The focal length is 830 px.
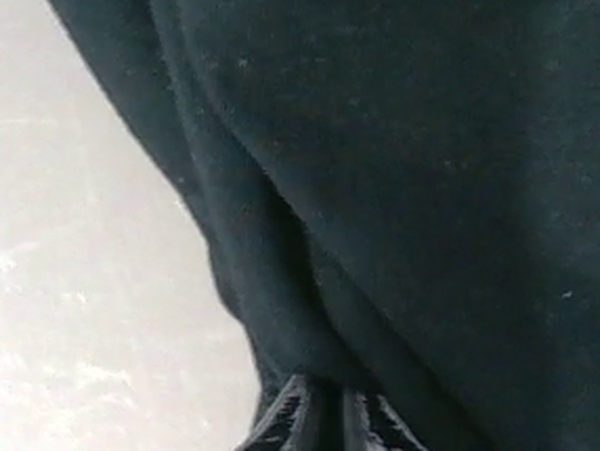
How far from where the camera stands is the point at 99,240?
0.150 meters

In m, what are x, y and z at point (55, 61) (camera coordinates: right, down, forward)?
(-0.040, -0.027, 0.141)

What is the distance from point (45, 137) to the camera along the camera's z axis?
146 mm

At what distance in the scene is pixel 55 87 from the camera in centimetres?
14.2

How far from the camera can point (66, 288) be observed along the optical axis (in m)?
0.155

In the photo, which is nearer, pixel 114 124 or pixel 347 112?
pixel 347 112

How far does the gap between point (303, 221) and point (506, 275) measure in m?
0.033

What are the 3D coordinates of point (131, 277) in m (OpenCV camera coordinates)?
(-0.030, 0.010, 0.152)

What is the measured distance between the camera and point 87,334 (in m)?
0.158

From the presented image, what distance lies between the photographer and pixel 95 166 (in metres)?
0.146

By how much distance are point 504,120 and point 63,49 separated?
73 millimetres

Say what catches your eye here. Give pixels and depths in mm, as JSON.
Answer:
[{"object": "black cloth", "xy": [565, 122], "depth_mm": 116}]

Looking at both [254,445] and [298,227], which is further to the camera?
[298,227]

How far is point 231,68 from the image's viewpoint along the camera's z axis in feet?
0.391

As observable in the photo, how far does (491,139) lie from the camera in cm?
11.8

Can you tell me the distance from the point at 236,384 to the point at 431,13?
7.8cm

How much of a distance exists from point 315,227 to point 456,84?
1.22 inches

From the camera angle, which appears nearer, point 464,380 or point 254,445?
point 254,445
